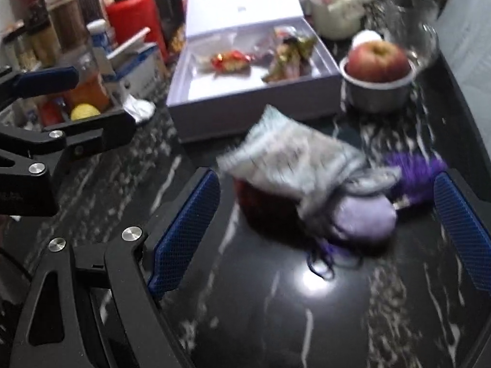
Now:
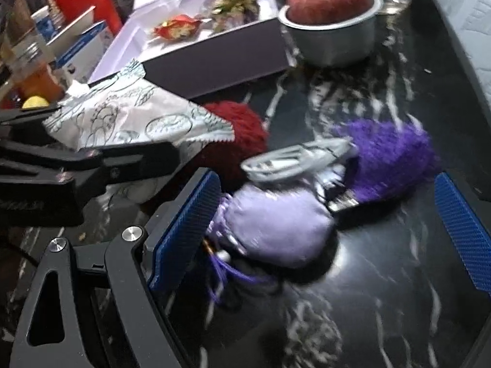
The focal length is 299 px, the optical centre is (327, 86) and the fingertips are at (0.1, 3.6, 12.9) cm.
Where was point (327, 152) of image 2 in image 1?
[390, 176]
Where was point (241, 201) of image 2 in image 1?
[343, 202]
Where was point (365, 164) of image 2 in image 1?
[407, 184]
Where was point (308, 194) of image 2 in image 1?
[385, 201]
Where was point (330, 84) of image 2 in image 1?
[374, 125]
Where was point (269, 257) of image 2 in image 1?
[361, 238]
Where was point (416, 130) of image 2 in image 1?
[438, 161]
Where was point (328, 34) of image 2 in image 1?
[380, 91]
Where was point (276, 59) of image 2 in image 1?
[332, 104]
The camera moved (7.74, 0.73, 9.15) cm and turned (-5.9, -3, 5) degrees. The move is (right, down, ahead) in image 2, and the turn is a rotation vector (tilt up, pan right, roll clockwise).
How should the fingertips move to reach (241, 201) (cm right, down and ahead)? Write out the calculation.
In image 1: (343, 202)
Lens distortion: large, but it mostly cancels out here
Without the rotation = (343, 202) rotated by (5.9, 3, -5) degrees = (366, 166)
Shift in x = 366 - 241 = 125 px
Pixels from centre = 366 - 327 = 39 px
Depth = (focal length * move right - pixels from centre * move ahead) / shift = (299 * 7.74 - 39 * 9.15) / 125 = (2314.26 - 356.85) / 125 = 1957.41 / 125 = 15.7 cm
Right of the camera: about -4.8 cm
Down from the camera: about 6.5 cm
From the fingertips = (right, down, depth) - fingertips = (-4.8, 6.5, 15.7) - (0.1, 3.6, 12.9) = (-4.9, 2.9, 2.8) cm
Between the fingers? no
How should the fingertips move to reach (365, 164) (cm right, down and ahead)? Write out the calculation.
In image 1: (407, 184)
Lens distortion: too large to triangulate
Estimated depth: about 18.7 cm
Right of the camera: about 2.5 cm
Down from the camera: about 5.0 cm
From the fingertips = (right, down, depth) - fingertips = (2.5, 5.0, 18.7) - (0.1, 3.6, 12.9) = (2.4, 1.4, 5.8) cm
Between the fingers? no
